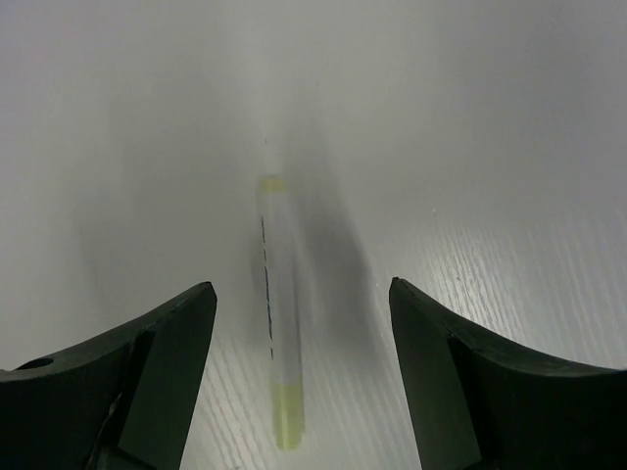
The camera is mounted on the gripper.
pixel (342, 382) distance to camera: 179 mm
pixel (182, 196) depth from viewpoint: 185 mm
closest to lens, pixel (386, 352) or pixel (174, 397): pixel (174, 397)
